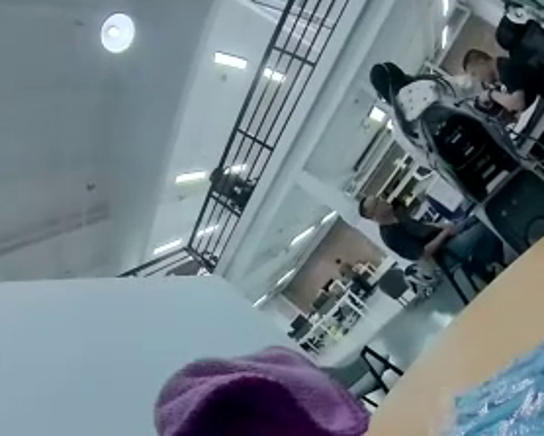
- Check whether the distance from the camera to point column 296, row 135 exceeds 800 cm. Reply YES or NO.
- NO
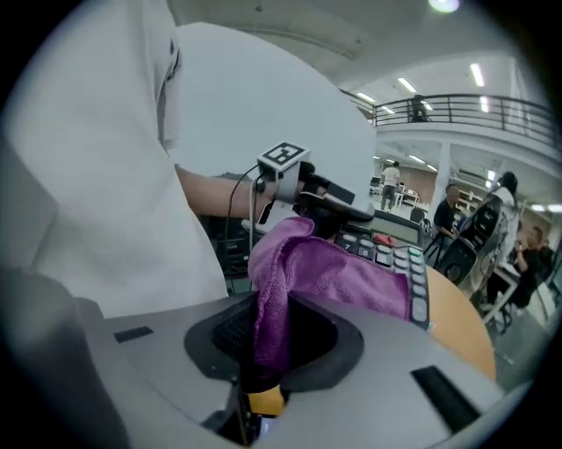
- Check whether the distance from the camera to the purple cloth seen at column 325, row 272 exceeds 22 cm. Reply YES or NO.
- NO
